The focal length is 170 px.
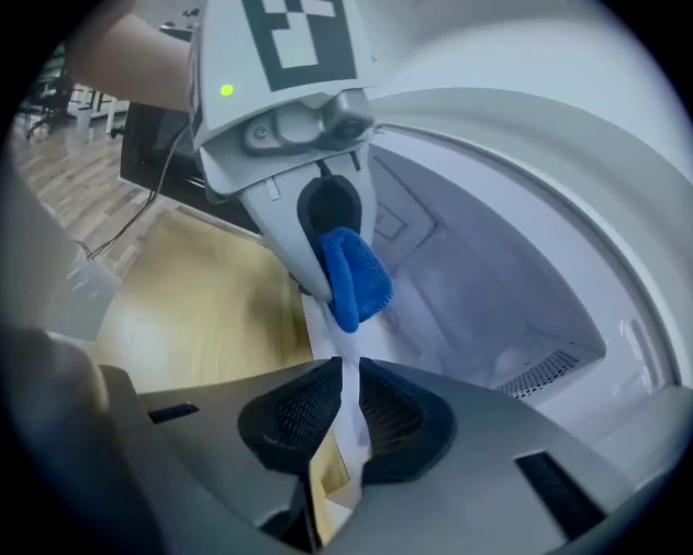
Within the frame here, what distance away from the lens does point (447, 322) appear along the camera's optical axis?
31.3 centimetres

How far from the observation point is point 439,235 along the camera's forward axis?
1.138ft

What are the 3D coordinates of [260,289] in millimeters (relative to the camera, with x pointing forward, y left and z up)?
(220, 122, -17)

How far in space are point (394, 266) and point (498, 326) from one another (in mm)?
269

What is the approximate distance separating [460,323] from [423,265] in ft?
0.517

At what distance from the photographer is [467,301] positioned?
289mm

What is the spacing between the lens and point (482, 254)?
248 mm

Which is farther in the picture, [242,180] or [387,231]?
[387,231]

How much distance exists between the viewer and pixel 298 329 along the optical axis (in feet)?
0.707

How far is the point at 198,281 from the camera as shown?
0.166 meters

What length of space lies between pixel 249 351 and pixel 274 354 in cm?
2.8

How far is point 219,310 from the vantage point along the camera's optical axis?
164 mm

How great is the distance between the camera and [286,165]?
9.5cm

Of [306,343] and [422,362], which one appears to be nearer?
[306,343]

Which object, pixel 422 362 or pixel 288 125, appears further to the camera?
pixel 422 362

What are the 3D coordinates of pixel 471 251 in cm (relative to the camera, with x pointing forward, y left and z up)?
(28.5, -25.4, 5.3)

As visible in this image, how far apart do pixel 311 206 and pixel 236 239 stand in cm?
21.0

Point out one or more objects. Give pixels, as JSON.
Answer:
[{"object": "yellow counter", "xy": [194, 303]}]
